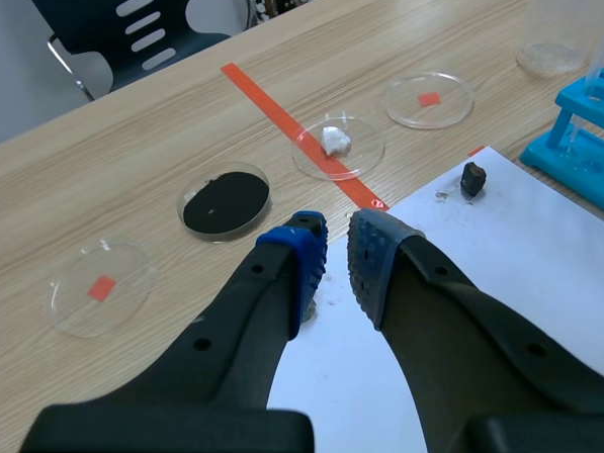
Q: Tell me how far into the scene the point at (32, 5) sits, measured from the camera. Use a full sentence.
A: The distance between the camera and the point at (32, 5) comes out to 873 millimeters.
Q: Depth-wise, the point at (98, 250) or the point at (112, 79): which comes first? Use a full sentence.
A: Of the point at (98, 250) and the point at (112, 79), the shallower in depth is the point at (98, 250).
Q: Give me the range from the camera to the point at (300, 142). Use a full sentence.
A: The point at (300, 142) lies at roughly 400 millimeters from the camera.
